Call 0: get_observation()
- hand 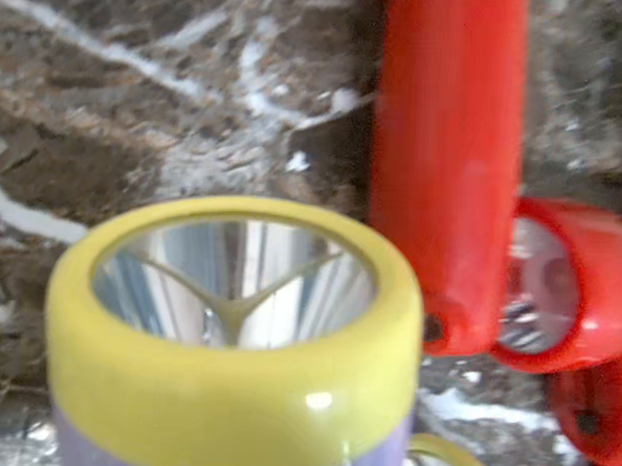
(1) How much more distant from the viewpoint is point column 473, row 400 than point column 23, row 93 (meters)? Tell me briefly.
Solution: Point column 473, row 400 sits 0.089 metres further back.
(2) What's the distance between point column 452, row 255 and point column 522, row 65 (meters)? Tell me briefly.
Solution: approx 0.050 metres
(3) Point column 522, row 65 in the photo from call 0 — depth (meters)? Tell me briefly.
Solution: Roughly 0.145 metres.
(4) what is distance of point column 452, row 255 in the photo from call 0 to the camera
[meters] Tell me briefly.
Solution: 0.142 metres.
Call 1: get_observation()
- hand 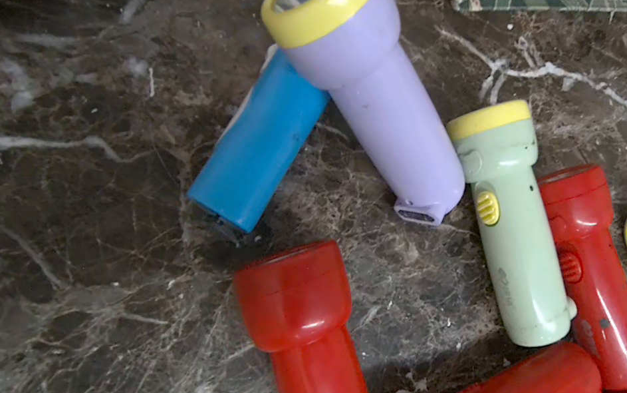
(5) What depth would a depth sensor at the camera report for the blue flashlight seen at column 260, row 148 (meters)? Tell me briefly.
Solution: The blue flashlight seen at column 260, row 148 sits about 0.187 metres away.
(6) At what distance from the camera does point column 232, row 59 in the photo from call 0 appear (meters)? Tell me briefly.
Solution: Close to 0.137 metres.
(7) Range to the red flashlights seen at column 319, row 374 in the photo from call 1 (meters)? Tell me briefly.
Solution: Estimated at 0.182 metres.
